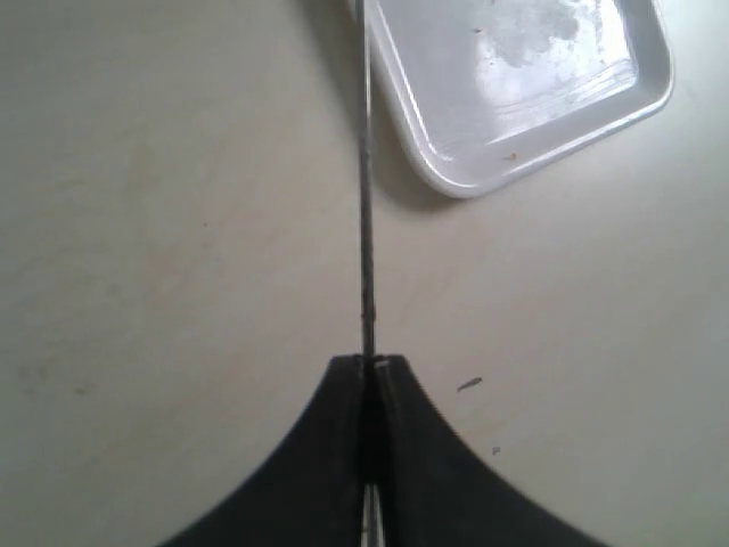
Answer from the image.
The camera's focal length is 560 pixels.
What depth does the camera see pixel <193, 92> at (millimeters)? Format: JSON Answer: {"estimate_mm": 192}
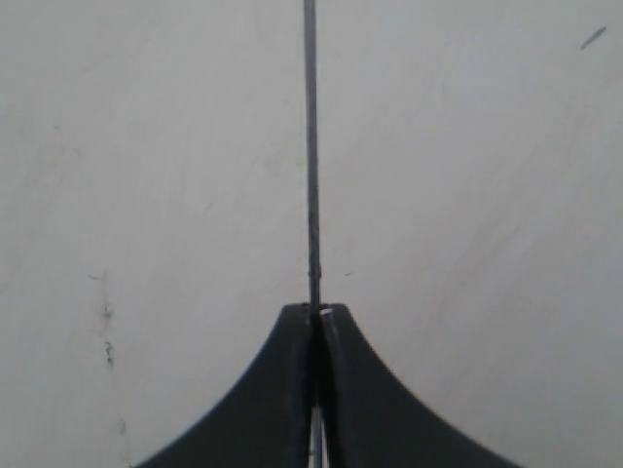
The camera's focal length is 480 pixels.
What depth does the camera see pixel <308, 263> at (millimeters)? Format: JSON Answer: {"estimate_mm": 256}
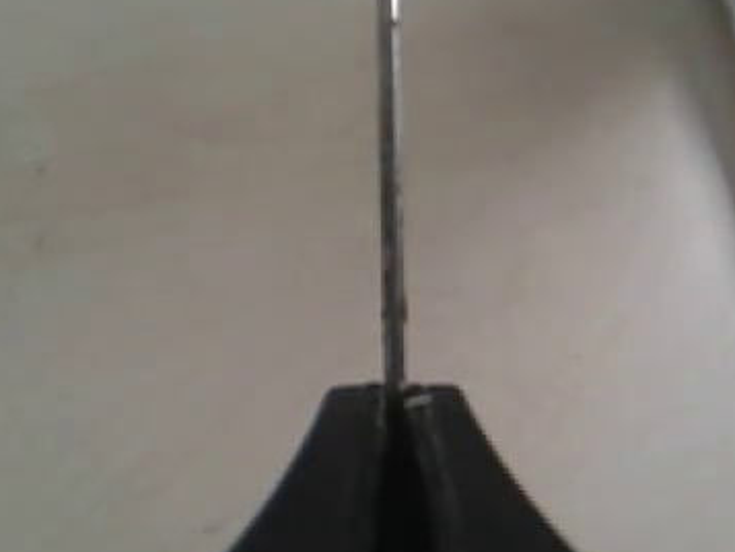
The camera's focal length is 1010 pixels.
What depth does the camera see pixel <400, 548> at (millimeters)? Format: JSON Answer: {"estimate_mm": 110}
